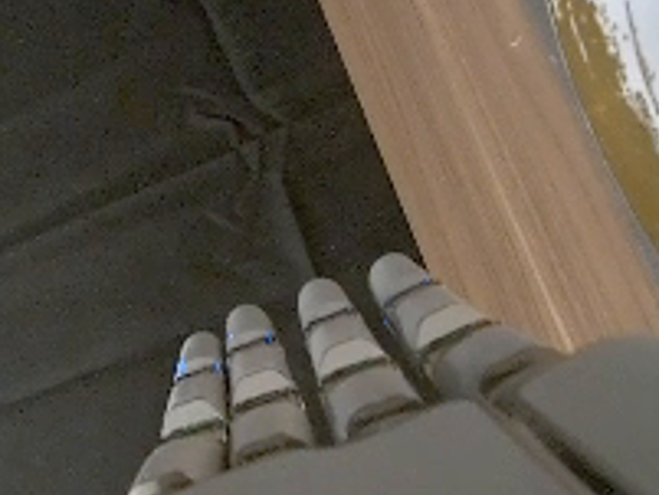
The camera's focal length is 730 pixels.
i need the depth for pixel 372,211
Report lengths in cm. 53.5
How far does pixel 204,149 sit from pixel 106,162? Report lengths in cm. 7.5
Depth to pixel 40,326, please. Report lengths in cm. 50.0
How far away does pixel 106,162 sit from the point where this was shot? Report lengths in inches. 20.8
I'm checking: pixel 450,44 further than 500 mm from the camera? no
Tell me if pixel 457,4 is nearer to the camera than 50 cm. yes
